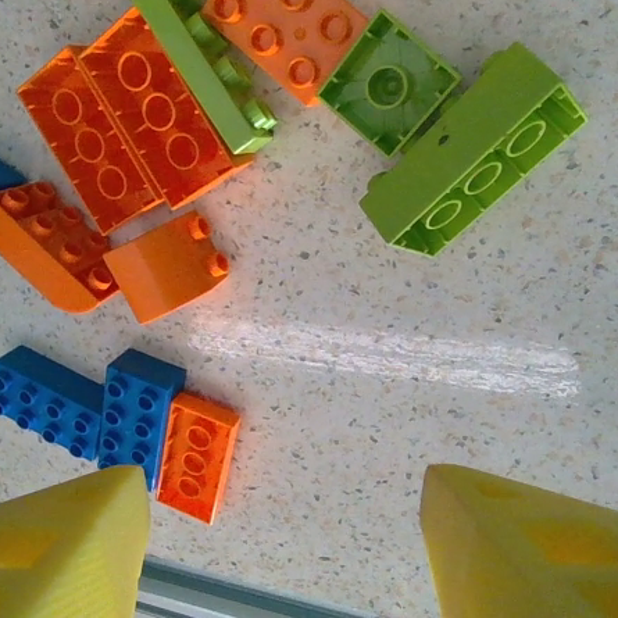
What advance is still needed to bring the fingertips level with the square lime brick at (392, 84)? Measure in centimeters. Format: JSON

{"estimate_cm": 10.9}

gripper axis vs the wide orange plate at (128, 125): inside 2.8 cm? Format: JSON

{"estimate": false}

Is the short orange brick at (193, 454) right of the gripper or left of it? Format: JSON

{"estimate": "left"}

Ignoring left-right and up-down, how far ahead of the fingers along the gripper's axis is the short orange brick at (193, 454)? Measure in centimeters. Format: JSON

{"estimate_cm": 12.8}

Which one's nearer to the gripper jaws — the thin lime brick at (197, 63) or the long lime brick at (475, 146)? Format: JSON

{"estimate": "long lime brick"}

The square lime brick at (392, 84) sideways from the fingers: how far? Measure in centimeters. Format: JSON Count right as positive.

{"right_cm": 3.4}

